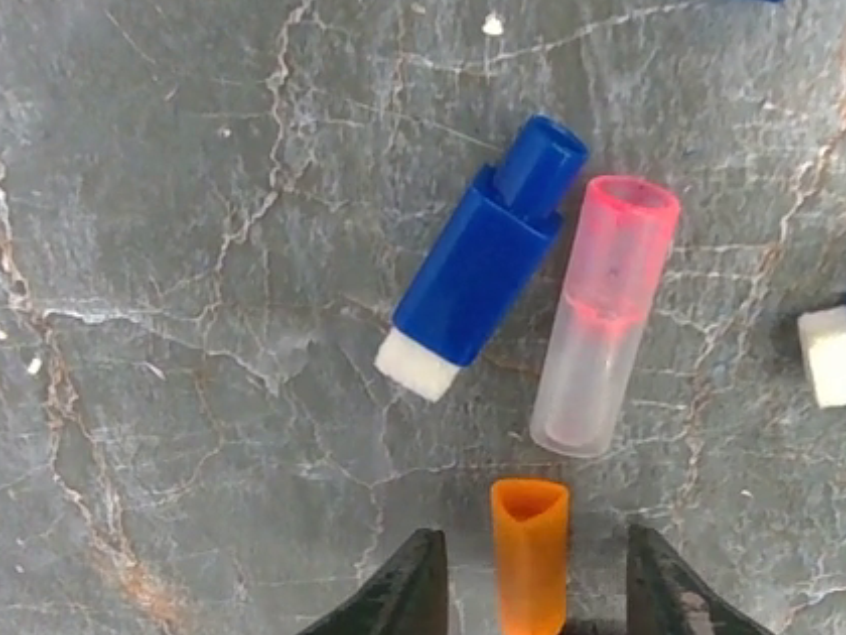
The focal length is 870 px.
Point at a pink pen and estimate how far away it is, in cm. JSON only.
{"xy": [631, 210], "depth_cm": 10.8}
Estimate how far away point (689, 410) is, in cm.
13.5
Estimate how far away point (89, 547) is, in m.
0.168
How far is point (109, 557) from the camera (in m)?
0.169
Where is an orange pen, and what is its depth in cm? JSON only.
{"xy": [530, 502], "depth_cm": 14.5}
